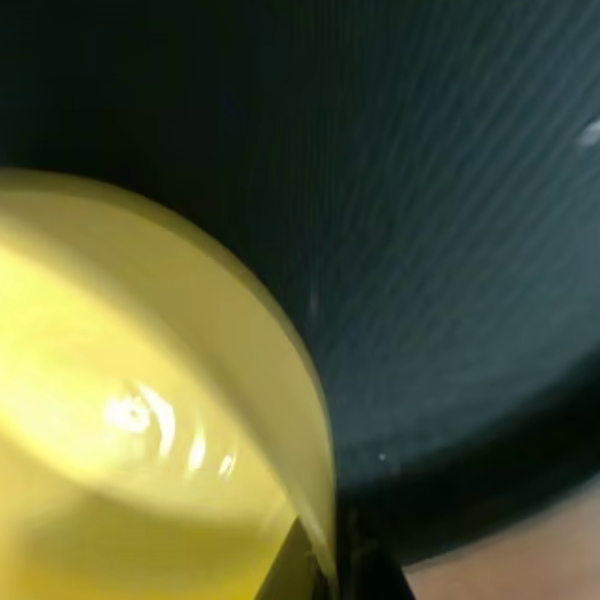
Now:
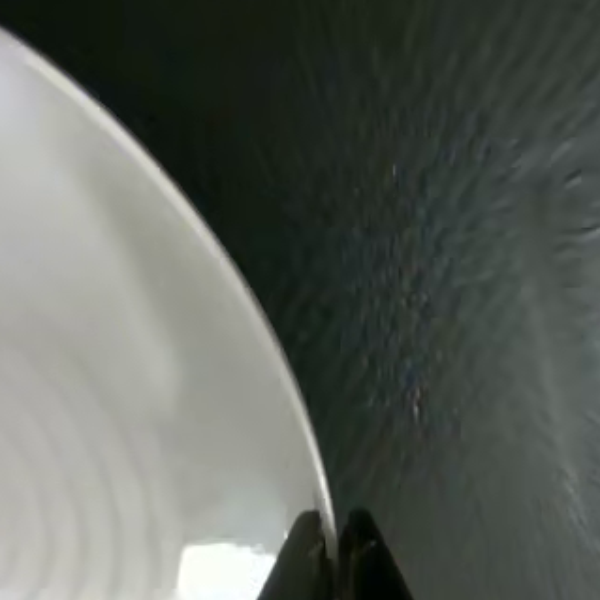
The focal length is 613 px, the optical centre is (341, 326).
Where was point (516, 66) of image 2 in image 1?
out of view
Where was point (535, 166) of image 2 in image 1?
out of view
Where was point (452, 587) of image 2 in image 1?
[441, 64]
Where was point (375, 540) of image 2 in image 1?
on the gripper
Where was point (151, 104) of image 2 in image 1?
out of view
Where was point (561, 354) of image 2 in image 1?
out of view
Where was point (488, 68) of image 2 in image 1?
out of view
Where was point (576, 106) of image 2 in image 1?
out of view
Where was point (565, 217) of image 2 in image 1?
out of view
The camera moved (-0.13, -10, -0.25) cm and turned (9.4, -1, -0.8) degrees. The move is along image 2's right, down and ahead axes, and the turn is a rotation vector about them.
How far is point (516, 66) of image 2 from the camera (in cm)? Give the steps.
Same point in image 1: out of view, so can't triangulate
Estimated depth ≈ 12.2 cm
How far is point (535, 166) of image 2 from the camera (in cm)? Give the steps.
Same point in image 1: out of view, so can't triangulate
Estimated depth ≈ 12.6 cm
